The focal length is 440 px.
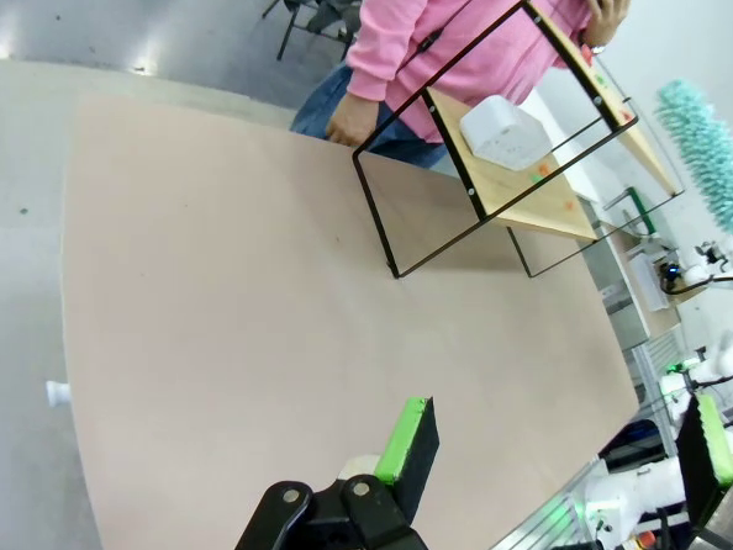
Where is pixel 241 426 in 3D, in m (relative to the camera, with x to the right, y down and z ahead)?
(-0.127, 0.151, 0.418)

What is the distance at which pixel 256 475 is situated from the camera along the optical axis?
39.8 centimetres

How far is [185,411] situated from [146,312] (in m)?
0.103

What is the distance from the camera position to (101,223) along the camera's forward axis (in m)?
0.397

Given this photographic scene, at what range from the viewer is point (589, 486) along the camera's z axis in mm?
793

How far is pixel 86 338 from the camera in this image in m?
0.330

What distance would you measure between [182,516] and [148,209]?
323mm

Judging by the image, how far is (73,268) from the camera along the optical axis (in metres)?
0.349

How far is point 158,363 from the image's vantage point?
379 mm

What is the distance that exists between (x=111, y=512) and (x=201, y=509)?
0.086m

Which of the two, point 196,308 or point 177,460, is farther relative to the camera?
point 196,308

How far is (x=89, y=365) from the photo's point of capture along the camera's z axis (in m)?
0.320

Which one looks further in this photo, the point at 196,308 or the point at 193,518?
the point at 196,308

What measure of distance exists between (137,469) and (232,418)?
121 mm

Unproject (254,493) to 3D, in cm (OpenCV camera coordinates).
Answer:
(-10.8, 20.9, 38.3)

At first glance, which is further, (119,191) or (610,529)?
(610,529)

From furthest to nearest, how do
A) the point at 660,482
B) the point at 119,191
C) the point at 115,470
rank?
the point at 660,482 → the point at 119,191 → the point at 115,470

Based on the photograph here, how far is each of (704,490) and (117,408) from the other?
0.386 meters

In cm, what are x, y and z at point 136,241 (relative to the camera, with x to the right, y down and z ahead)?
(-24.2, -3.8, 42.5)

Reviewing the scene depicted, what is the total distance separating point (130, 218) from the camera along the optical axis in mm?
431

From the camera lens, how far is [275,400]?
475mm

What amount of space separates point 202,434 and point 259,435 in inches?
2.77

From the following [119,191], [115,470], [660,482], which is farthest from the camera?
[660,482]
